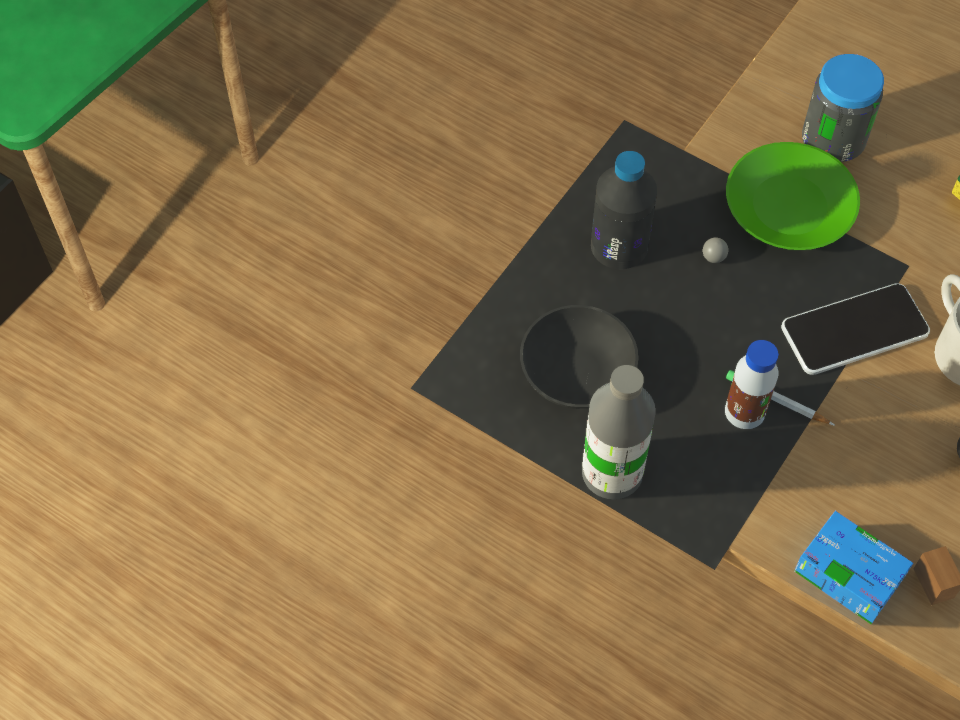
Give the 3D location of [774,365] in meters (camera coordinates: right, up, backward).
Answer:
(0.288, -0.005, -1.516)

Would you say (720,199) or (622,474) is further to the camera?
(720,199)

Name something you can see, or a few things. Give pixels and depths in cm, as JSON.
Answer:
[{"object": "bottle", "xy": [618, 435], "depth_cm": 145.0}, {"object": "box", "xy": [853, 567], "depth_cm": 148.9}]

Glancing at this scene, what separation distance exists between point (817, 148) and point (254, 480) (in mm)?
1065

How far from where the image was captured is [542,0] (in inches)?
114.27

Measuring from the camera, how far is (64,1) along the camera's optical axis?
229.0 centimetres

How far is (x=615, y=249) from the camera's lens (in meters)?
1.68

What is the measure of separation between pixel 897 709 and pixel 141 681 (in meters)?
1.09

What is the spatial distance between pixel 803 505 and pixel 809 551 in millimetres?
76

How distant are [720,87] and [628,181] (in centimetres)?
127.0

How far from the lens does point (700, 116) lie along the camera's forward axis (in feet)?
9.06

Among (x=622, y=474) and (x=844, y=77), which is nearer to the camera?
(x=622, y=474)

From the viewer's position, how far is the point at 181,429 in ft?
8.04

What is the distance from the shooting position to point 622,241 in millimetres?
1660

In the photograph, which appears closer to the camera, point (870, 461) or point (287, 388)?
point (870, 461)

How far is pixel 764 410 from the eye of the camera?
62.29 inches

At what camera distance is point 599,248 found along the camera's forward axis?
169.2 centimetres

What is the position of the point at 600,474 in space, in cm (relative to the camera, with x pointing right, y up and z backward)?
(11.9, -11.3, -152.8)
